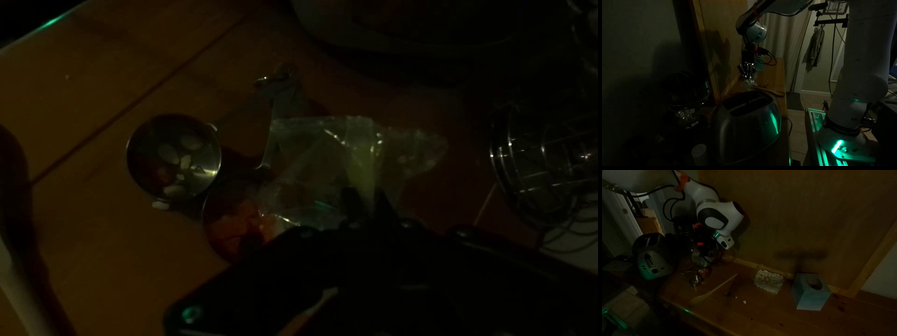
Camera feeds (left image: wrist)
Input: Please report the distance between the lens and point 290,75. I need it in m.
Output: 0.271 metres
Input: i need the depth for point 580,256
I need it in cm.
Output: 40.8 centimetres
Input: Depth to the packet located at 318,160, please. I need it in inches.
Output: 6.8 inches
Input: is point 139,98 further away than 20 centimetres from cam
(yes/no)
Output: Yes
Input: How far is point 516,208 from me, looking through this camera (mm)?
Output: 380 millimetres
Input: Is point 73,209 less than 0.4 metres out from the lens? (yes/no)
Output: Yes
